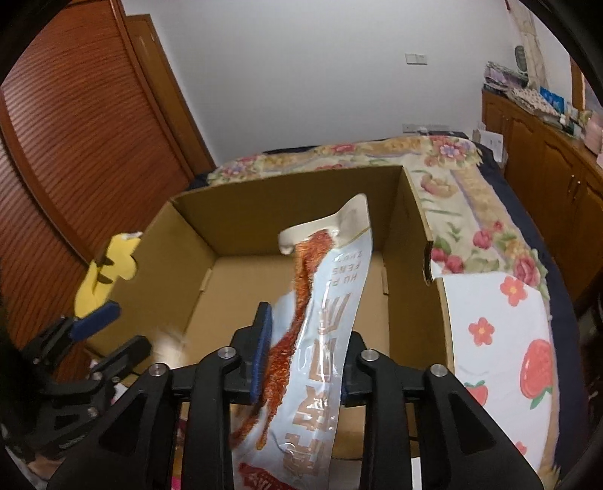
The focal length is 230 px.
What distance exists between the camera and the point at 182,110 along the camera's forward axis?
1.575 metres

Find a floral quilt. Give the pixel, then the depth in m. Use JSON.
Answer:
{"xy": [452, 196], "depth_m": 0.687}

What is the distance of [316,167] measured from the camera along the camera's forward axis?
1029 mm

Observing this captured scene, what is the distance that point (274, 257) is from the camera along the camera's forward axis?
33.6cm

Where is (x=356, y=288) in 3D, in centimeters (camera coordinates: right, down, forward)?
(2.6, 1.6, 9.5)

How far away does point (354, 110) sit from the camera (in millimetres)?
1566

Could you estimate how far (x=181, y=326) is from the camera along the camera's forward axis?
0.280m

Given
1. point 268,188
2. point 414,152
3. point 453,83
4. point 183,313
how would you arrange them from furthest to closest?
point 453,83
point 414,152
point 183,313
point 268,188

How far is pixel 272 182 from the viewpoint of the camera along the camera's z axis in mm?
249

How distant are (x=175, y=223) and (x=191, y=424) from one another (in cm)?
29.9

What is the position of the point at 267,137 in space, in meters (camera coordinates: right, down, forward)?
(-0.246, -0.987, 1.869)

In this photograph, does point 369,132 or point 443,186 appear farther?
point 369,132

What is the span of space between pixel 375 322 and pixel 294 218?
154mm

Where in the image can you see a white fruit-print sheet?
(501,332)

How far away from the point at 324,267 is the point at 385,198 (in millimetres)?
165

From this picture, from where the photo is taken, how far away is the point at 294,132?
1.808m

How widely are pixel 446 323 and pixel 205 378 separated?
114 millimetres

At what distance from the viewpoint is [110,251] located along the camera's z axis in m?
0.551

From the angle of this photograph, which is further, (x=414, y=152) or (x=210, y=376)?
(x=414, y=152)
